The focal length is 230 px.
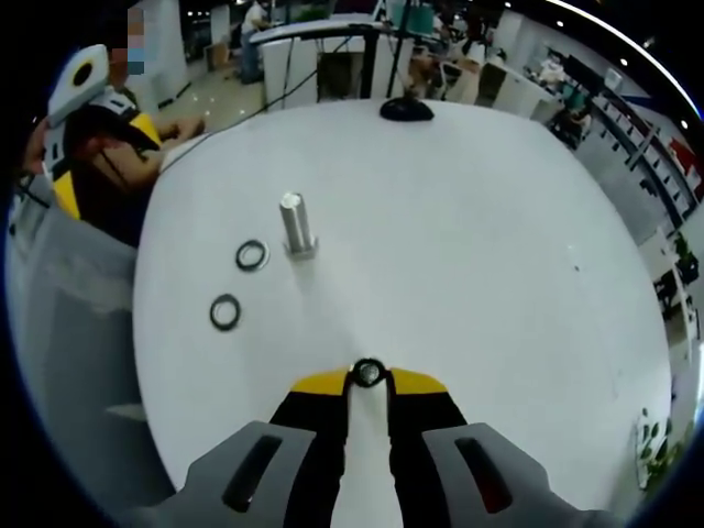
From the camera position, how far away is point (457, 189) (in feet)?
0.936

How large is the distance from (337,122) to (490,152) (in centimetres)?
28.8

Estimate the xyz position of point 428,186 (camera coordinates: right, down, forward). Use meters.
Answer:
(0.089, -0.107, 0.281)

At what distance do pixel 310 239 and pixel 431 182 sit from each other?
0.183 m

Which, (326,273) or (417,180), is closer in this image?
(326,273)

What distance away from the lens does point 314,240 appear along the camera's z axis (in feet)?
0.704

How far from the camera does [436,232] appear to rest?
246mm

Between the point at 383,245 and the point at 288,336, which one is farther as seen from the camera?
the point at 383,245

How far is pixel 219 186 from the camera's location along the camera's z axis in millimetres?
257

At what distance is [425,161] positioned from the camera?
30.8 cm

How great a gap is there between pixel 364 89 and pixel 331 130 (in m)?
0.432

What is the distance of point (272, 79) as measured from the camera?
1334 mm

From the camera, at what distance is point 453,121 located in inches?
15.66

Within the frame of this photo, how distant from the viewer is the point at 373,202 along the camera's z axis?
0.845 feet

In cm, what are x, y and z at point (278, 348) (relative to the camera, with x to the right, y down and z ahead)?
(-6.7, 6.6, 17.8)

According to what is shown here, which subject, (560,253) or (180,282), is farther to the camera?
(560,253)

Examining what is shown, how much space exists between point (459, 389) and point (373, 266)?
140mm

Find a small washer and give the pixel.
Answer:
(369,361)
